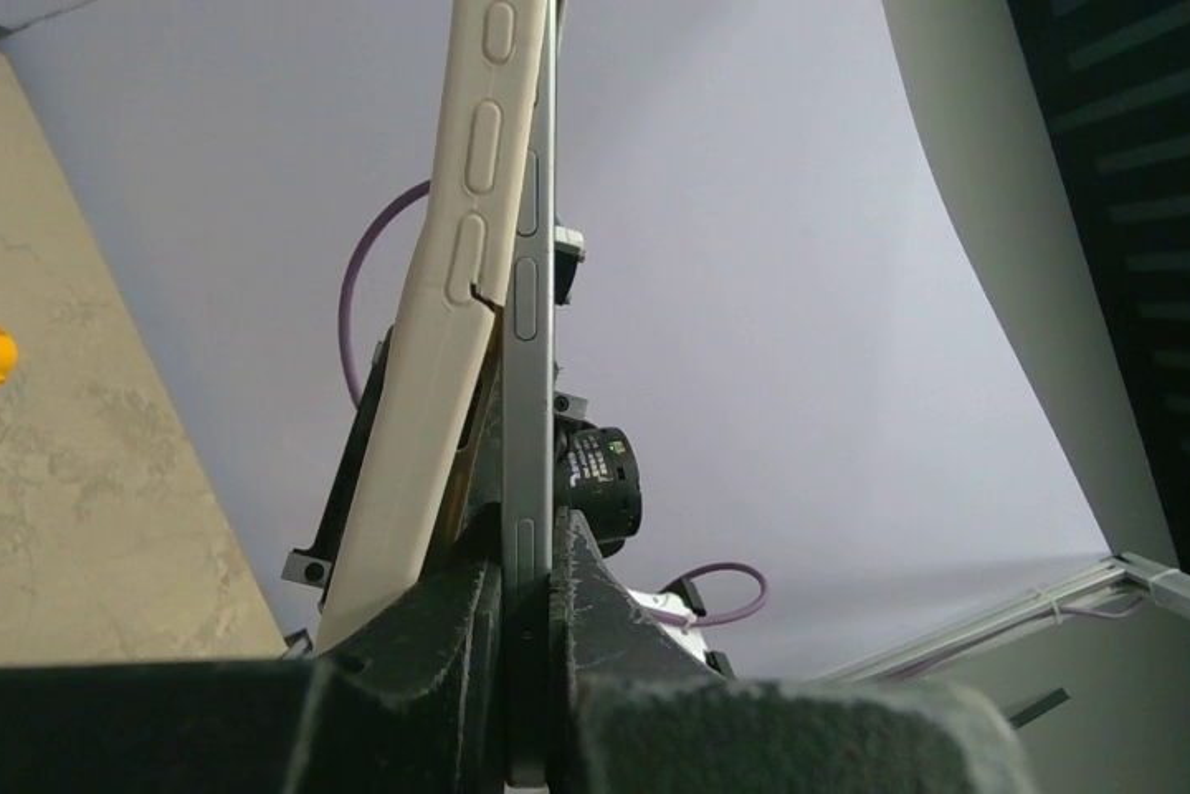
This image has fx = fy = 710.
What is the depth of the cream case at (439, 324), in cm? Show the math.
Actual size ≈ 1.3 cm
Opposite edges: (397, 316), (489, 335)
Size in the image = √((489 − 397)² + (335 − 316)²) = 94 px
Distance from the camera = focal length × actual size ÷ size in the image = 710 × 1.3 ÷ 94 = 9.8 cm
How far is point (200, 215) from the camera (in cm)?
78.1
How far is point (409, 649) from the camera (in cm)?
7.7
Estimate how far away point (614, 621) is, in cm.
8.7
